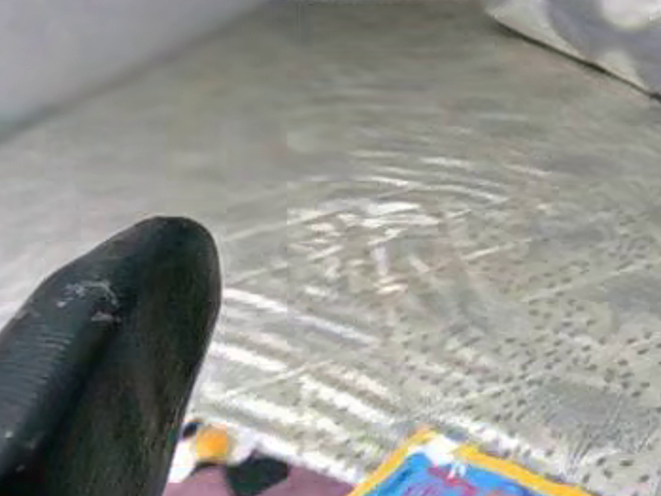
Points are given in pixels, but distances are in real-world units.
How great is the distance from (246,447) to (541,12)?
0.91 m

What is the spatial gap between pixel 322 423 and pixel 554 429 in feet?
0.61

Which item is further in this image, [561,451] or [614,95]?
[614,95]

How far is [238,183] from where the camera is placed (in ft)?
3.49

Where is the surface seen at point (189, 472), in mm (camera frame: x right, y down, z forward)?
(-102, 165, 591)

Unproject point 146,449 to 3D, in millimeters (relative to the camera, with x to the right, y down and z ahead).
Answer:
(-19, 21, 83)

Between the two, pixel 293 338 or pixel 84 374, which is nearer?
pixel 84 374

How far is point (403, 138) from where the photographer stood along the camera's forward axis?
1.07 m

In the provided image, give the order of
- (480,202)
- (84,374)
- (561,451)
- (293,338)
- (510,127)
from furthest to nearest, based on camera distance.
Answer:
(510,127)
(480,202)
(293,338)
(561,451)
(84,374)

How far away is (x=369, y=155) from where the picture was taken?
1.05m

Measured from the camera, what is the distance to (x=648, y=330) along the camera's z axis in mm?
627

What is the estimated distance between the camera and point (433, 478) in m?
0.54

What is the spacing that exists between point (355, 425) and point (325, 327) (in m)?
0.14

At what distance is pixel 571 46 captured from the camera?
116.8cm

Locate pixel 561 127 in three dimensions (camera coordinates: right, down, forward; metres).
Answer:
(0.304, -0.159, 0.983)

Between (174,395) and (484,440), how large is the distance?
20.47 inches

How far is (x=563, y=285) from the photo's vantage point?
706 millimetres

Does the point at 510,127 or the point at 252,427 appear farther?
the point at 510,127

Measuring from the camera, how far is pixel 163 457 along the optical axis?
0.09 m

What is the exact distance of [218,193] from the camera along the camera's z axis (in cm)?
105.5

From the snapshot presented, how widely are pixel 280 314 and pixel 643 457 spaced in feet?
1.24

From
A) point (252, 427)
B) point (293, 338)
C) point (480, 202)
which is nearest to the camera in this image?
point (252, 427)

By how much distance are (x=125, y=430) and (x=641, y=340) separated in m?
0.61
